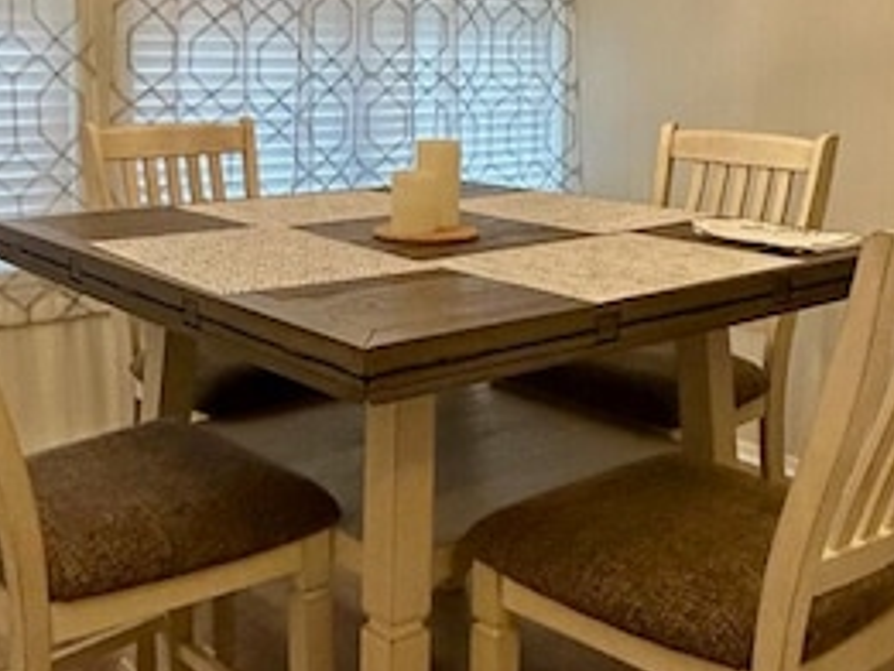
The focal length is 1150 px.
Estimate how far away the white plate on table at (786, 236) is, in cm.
192.7
